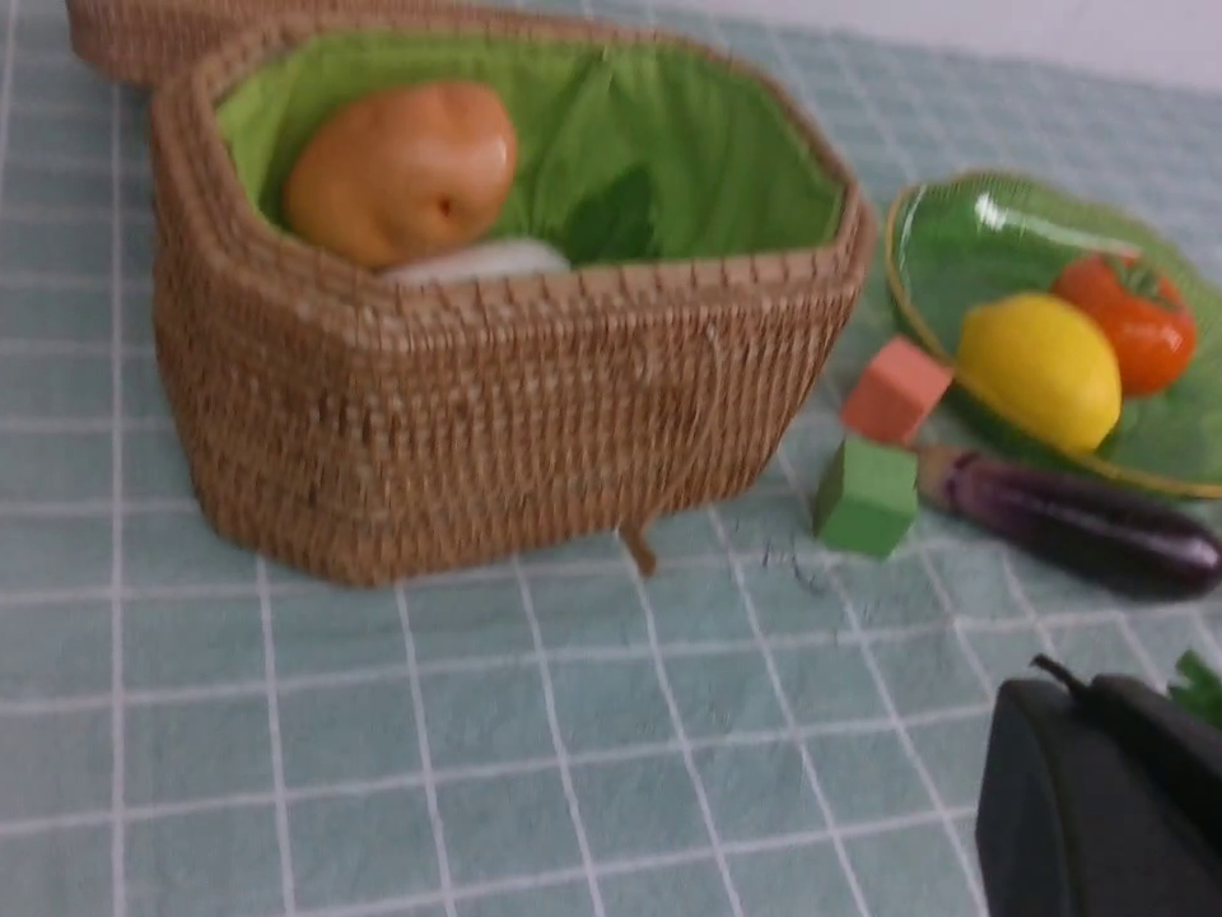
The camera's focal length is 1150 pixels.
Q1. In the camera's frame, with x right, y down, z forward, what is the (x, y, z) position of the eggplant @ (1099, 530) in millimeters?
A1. (217, 26, 523)

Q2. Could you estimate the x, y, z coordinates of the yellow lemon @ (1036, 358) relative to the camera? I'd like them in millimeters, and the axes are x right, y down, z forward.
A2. (201, -55, 558)

